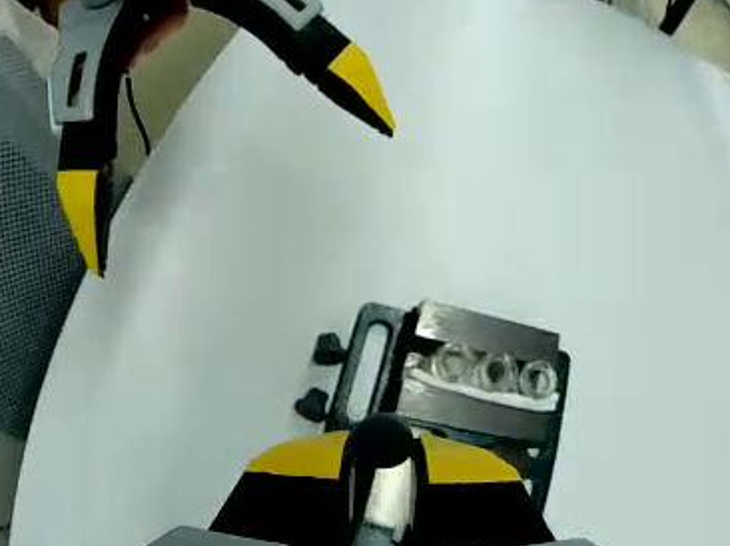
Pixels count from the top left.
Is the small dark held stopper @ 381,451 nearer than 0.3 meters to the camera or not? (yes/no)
yes
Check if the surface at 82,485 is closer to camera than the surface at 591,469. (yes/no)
yes
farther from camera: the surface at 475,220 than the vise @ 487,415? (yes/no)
yes
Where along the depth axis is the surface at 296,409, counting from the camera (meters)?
About 0.220 meters.
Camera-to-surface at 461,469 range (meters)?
I'd estimate 0.091 meters.
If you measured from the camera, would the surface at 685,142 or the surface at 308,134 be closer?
That would be the surface at 308,134.
